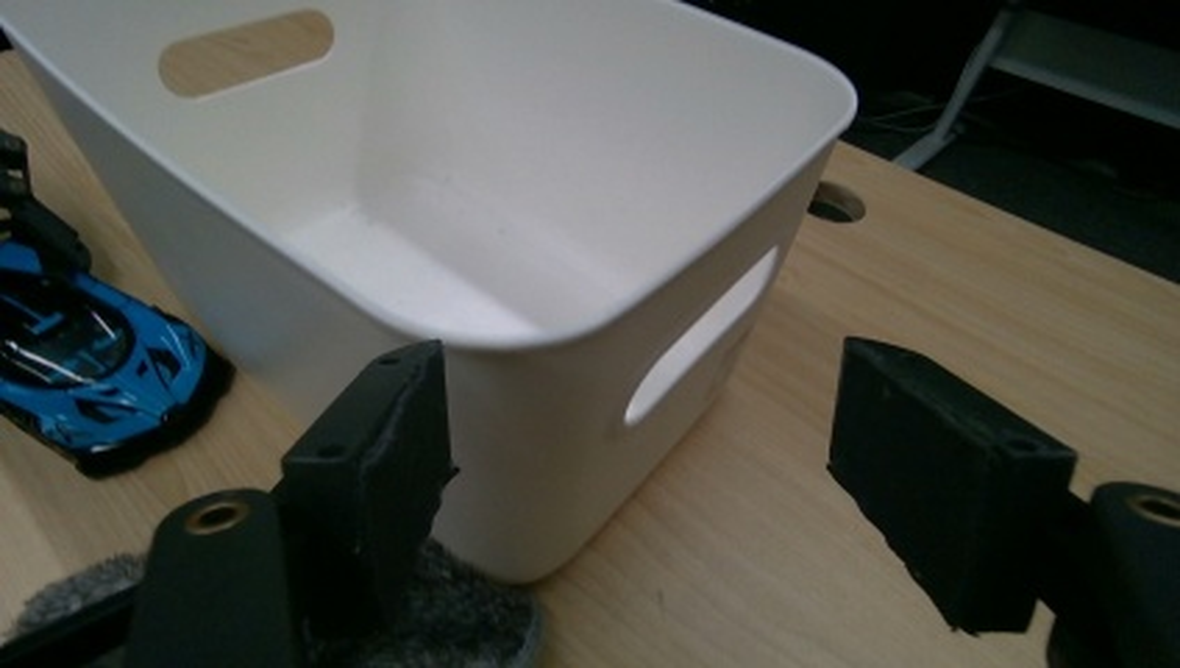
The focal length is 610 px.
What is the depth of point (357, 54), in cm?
32.6
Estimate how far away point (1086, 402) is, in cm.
31.2
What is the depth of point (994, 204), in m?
1.652
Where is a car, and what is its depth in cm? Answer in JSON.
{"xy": [115, 377], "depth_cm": 24.8}
